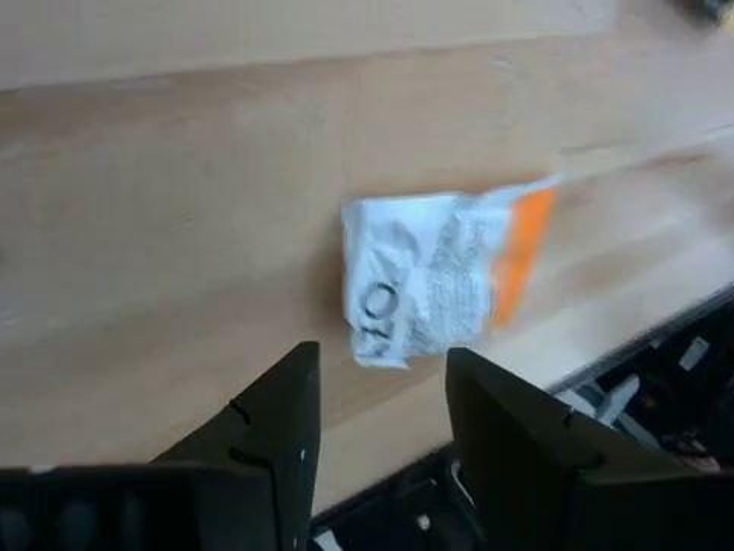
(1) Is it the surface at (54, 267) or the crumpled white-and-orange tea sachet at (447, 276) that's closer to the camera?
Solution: the surface at (54, 267)
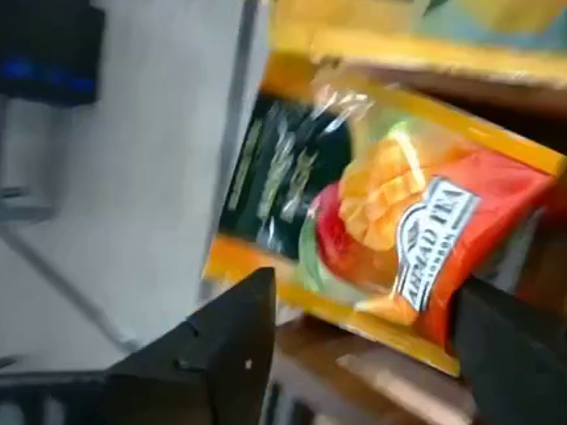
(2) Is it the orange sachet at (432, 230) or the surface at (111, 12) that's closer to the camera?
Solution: the orange sachet at (432, 230)
